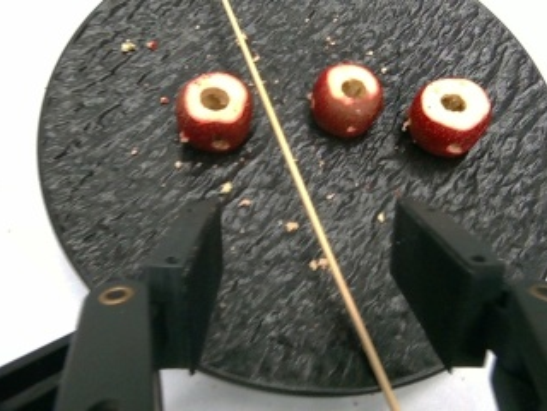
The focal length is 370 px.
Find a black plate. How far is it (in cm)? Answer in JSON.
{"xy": [284, 346], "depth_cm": 11.7}
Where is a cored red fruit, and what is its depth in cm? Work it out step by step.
Location: (216, 98)
Edges: (214, 72), (214, 151)
Size in the image = 151 - 72 = 79 px
Actual size ≈ 3.0 cm
Distance = focal length * actual size / size in the image = 370 * 3.0 / 79 = 14.1 cm
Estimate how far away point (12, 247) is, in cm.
14.3
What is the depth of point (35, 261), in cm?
14.1
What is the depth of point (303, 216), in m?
0.14
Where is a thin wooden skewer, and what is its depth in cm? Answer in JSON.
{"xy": [376, 365], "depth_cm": 11.1}
